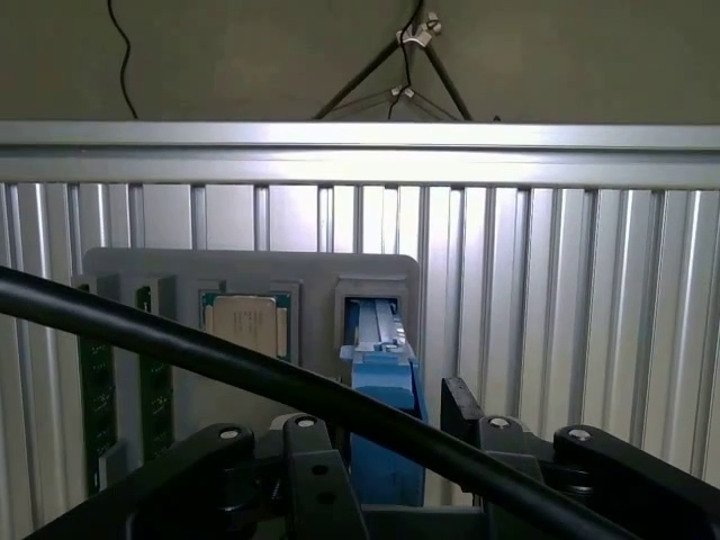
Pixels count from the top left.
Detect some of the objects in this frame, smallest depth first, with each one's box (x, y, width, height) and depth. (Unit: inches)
1. blue plastic connector: [341, 299, 87, 207]; 4.6 in
2. green RAM module: [135, 287, 39, 175]; 10.3 in
3. green RAM module: [78, 338, 39, 158]; 10.3 in
4. gray plastic tray: [84, 249, 336, 190]; 10.5 in
5. black tripod: [313, 12, 159, 110]; 26.6 in

